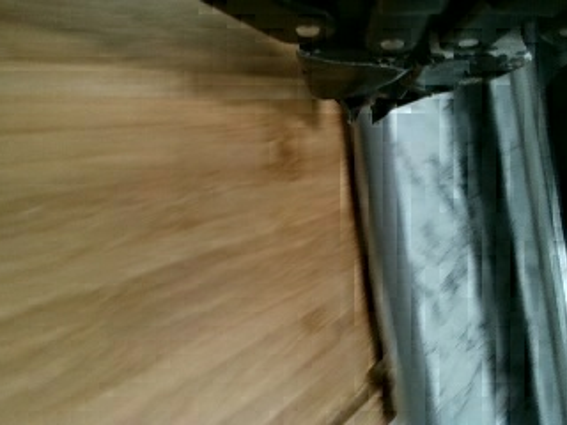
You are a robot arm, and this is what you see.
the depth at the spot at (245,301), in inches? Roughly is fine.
About 6 in
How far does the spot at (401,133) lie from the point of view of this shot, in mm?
About 311 mm
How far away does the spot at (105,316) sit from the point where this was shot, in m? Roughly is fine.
About 0.12 m
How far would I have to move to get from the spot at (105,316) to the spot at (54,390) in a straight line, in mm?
About 19 mm
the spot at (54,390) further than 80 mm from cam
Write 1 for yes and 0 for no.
1
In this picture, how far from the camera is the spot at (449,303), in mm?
About 327 mm
